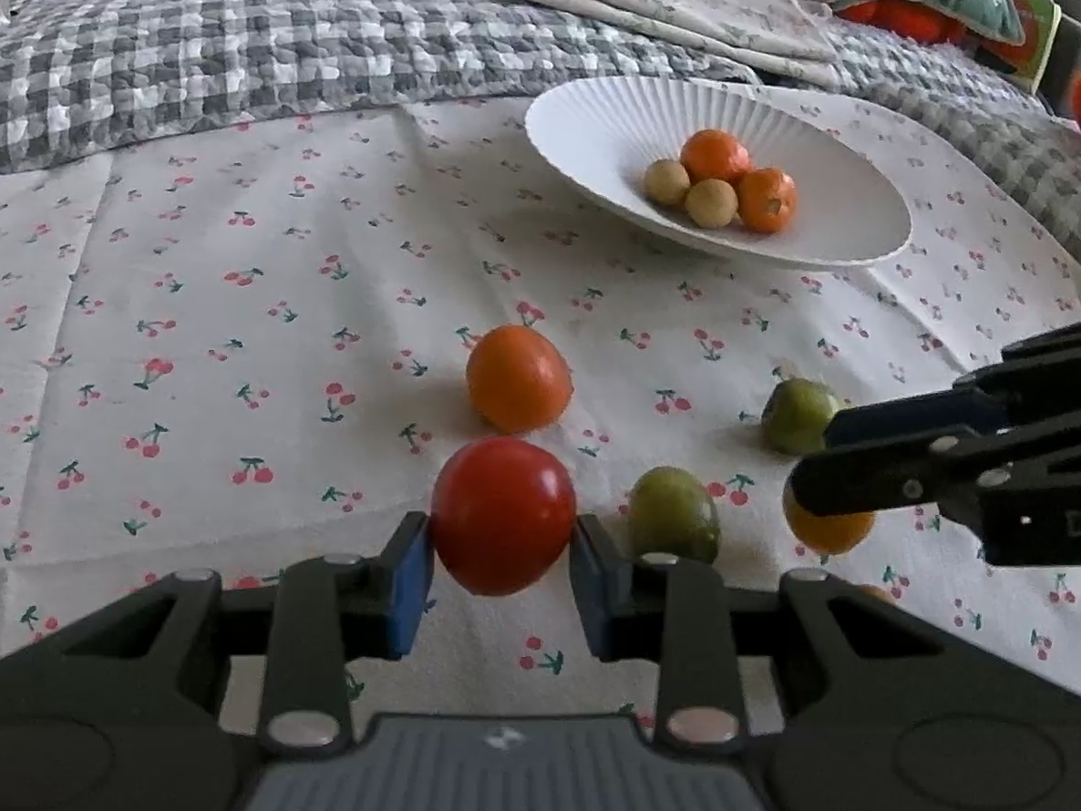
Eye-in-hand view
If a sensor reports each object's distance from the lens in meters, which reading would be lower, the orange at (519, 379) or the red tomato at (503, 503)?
the red tomato
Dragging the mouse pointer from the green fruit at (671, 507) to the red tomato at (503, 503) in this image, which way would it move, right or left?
left
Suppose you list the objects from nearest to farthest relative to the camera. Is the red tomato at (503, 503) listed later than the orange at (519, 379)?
no
